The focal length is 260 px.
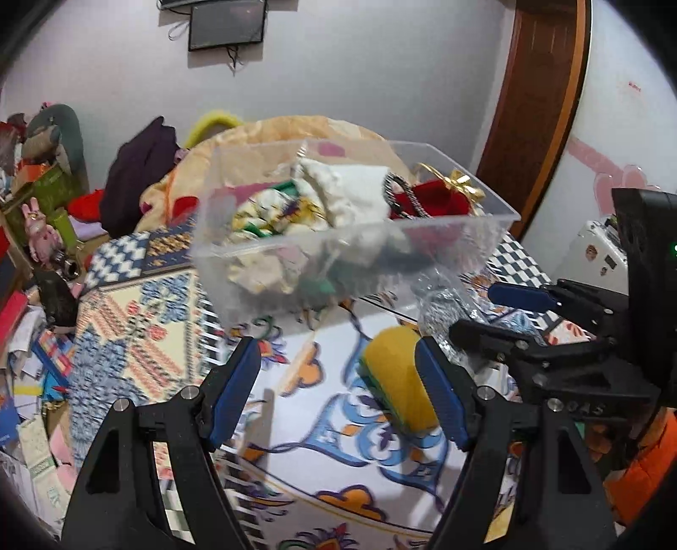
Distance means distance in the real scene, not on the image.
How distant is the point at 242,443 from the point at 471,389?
128 mm

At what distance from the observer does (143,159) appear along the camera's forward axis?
0.564m

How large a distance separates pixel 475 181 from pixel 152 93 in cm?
159.3

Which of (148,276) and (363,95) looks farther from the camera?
(363,95)

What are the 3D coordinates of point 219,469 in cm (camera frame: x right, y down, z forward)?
(-6.9, 11.4, 10.7)

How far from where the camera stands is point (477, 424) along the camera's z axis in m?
0.061

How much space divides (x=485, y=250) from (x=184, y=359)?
0.267m

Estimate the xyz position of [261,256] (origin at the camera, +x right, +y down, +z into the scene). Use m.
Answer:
(-0.042, -0.009, 0.135)

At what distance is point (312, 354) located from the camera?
6.70 inches

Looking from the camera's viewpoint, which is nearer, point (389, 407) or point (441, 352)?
point (441, 352)

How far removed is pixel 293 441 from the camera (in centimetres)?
12.8

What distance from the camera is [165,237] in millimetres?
235

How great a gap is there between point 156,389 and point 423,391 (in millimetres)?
172

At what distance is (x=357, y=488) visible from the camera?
11.0 centimetres

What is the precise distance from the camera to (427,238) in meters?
0.172

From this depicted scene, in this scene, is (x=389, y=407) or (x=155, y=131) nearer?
(x=389, y=407)

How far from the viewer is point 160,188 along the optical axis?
546 mm

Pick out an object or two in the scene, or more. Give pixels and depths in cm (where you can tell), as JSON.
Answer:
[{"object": "peach blanket", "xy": [271, 136], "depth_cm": 68.7}, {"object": "yellow sponge", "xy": [394, 372], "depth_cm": 13.5}, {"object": "clear bag", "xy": [444, 309]}, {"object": "colourful bedspread", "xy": [169, 330], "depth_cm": 16.6}, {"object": "clear plastic bin", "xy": [423, 250]}, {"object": "gold bow", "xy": [463, 185], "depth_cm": 20.7}]
